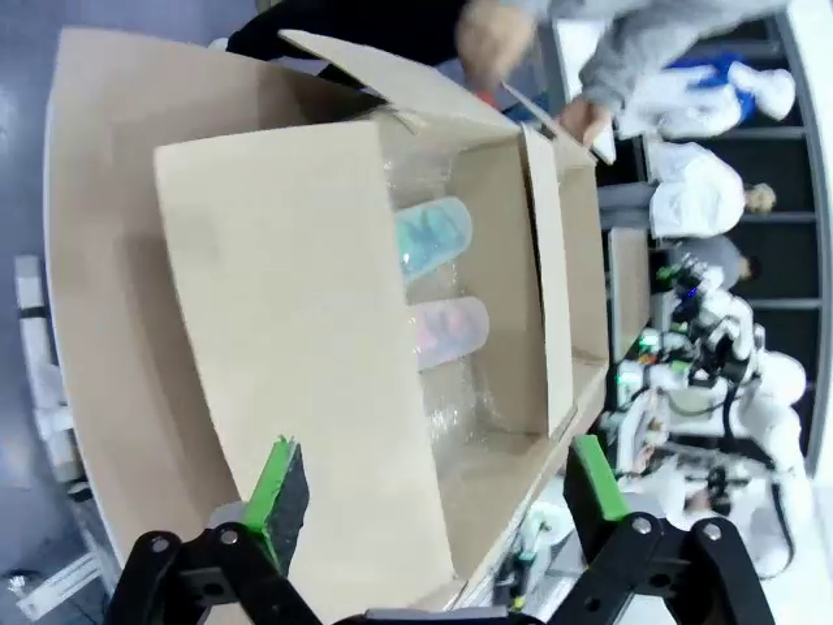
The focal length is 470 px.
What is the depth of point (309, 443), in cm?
25.7
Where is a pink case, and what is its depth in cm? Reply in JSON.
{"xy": [449, 332], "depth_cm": 47.4}
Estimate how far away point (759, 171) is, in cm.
348.6
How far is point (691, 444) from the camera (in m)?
4.42
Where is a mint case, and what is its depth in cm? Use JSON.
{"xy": [434, 235], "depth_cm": 43.4}
